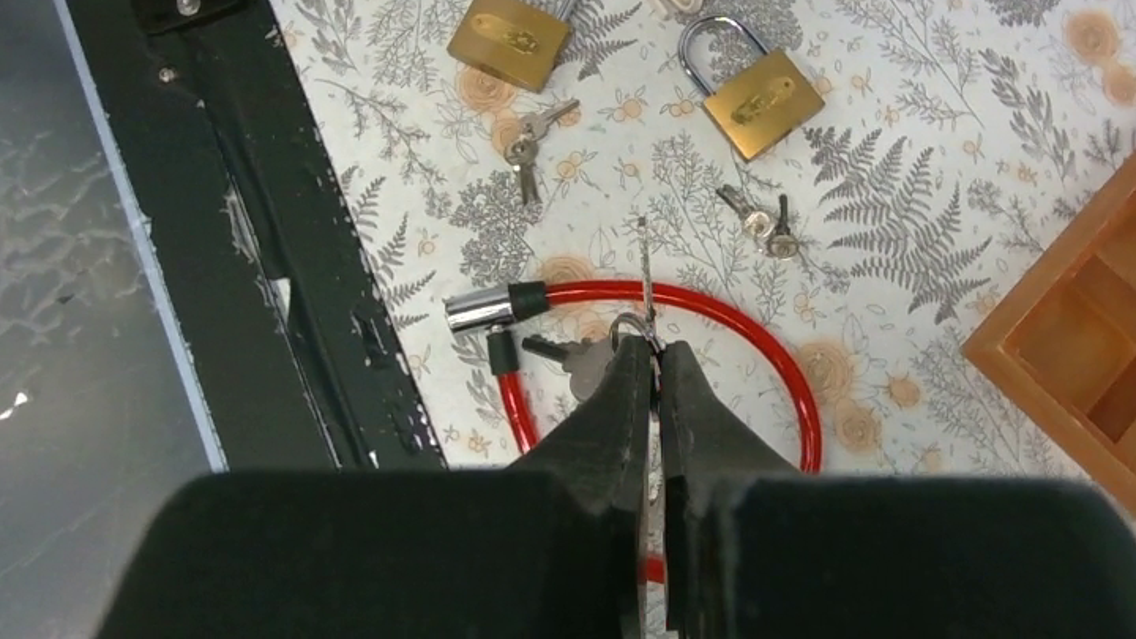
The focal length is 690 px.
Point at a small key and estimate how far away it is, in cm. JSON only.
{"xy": [519, 156], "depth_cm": 44.8}
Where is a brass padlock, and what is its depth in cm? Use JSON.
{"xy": [510, 38], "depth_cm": 44.6}
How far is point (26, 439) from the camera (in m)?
0.41
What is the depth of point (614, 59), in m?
0.46
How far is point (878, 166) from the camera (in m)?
0.46
